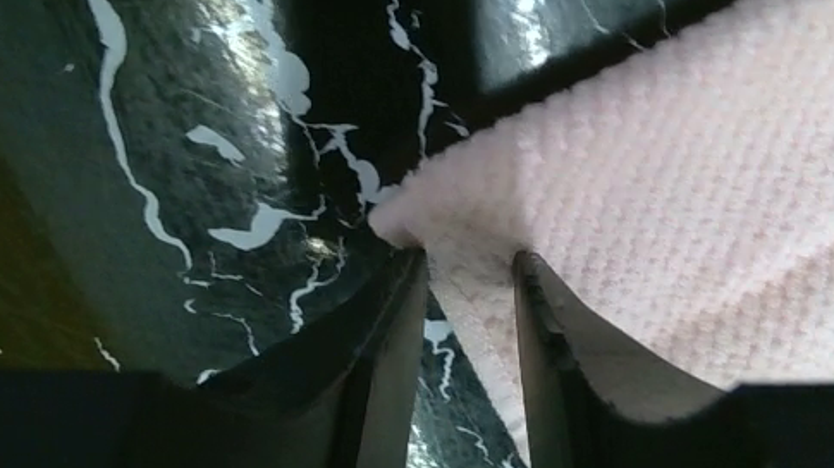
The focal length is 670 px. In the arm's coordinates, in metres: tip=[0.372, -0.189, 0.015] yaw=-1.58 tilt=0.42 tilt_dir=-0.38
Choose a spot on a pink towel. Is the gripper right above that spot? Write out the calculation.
Pink towel: at (778, 195)
Where the gripper would land: (465, 270)
Error right in the image: about 0.068 m
Error up in the image: about 0.018 m
Image right, in the arm's axes = (cos(yaw), sin(yaw)) = (cos(-1.58), sin(-1.58)) = (-0.009, -1.000)
Image up, in the arm's axes = (-sin(yaw), cos(yaw)) = (1.000, -0.009)
Move = error right * image right + error up * image up = 0.068 * (-0.009, -1.000) + 0.018 * (1.000, -0.009) = (0.017, -0.068) m
Target = tip + move = (0.372, -0.189) + (0.017, -0.068) = (0.389, -0.257) m
Length of the move = sqrt(0.017^2 + (-0.068)^2) = 0.070 m
Lined up (within 0.02 m)? 0.070 >= 0.02, so no
